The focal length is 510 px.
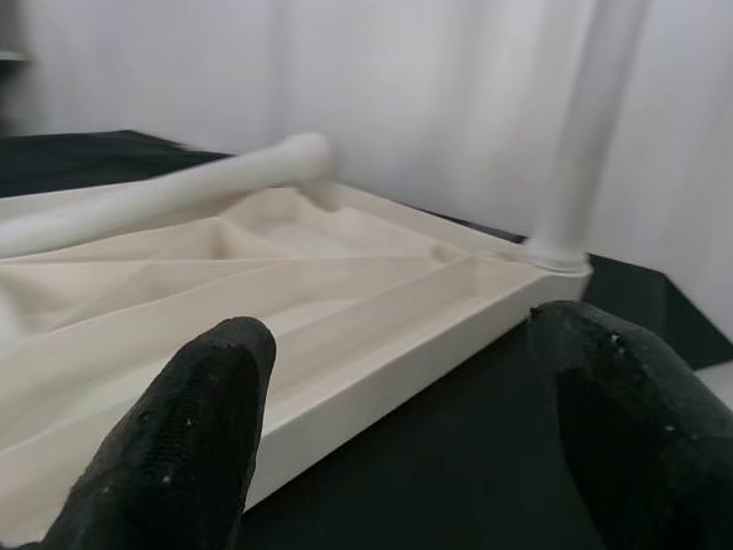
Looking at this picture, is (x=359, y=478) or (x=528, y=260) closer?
(x=359, y=478)

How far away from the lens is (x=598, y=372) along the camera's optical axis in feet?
0.238

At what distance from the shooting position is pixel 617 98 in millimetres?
341

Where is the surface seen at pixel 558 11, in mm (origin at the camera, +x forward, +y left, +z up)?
(489, -187, 257)

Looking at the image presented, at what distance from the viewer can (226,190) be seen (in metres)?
0.461

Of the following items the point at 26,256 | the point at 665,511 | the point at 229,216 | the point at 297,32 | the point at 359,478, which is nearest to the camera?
the point at 665,511

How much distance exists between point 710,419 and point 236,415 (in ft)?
0.206

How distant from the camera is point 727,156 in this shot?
444 millimetres

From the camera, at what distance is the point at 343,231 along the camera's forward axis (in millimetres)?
466

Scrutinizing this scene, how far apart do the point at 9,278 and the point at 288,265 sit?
0.533 feet

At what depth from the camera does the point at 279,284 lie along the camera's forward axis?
318 mm

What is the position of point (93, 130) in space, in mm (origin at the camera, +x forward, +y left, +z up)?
(893, 482, 256)

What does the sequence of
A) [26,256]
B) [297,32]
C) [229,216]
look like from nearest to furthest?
1. [26,256]
2. [229,216]
3. [297,32]

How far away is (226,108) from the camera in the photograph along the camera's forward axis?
752mm

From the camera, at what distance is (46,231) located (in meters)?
0.356

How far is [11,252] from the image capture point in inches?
13.14

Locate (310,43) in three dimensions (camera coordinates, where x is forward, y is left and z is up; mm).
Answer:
(651, 71, 298)

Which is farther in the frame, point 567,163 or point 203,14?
point 203,14

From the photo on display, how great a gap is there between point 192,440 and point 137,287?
27.1 centimetres

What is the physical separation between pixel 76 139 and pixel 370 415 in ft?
2.338

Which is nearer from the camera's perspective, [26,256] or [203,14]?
[26,256]

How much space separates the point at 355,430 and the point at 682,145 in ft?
1.373

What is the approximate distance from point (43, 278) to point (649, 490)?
33.2 cm
